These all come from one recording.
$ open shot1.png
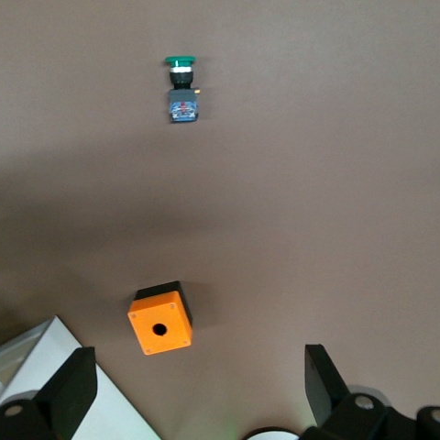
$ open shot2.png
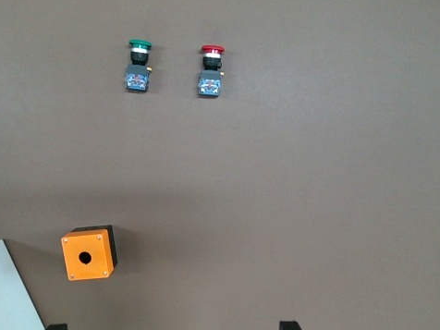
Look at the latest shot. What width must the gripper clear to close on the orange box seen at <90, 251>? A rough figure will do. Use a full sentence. Measured across, the orange box seen at <90, 251> comes to 83 millimetres.
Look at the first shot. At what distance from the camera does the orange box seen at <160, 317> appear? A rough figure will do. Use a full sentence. The orange box seen at <160, 317> has a depth from the camera of 508 millimetres.
